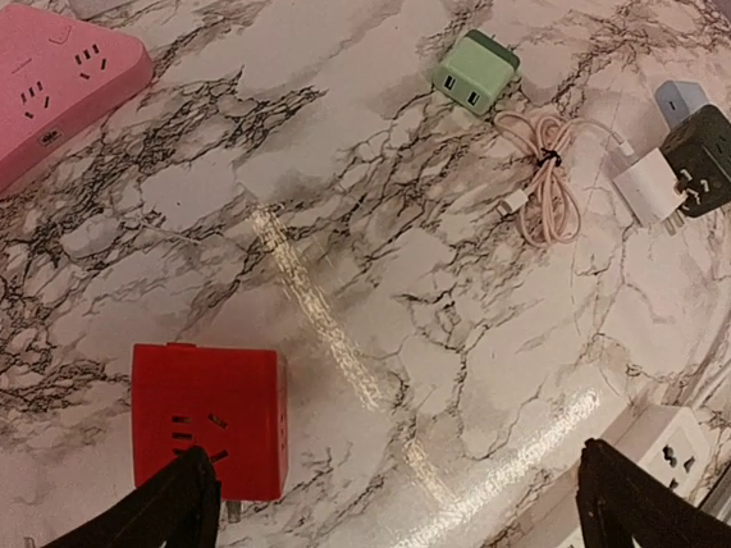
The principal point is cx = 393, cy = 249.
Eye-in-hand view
**Question:** How far and in which direction is the red cube socket from the gripper's fingertips? Give it as x, y, z in inches using camera axes x right, y down, z forward.
**Answer:** (-2.6, 0.1, 2.0)

**Question:** Where would the plug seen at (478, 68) be in the camera's coordinate system (x right, y down, z forward)? Give x, y, z in inches.
**Answer:** (2.1, -4.4, 9.8)

